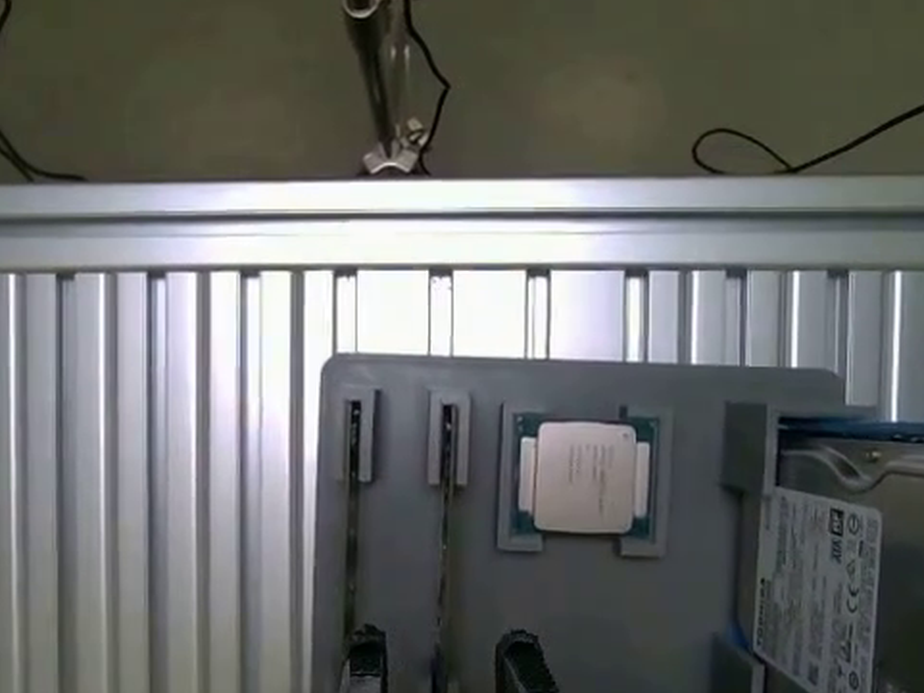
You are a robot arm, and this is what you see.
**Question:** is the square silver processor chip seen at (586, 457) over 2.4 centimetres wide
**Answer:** Yes

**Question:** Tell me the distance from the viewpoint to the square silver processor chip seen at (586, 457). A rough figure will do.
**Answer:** About 28 centimetres

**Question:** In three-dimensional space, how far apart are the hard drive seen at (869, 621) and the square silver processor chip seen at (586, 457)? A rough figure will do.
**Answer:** About 11 centimetres

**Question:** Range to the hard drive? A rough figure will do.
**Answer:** About 20 centimetres

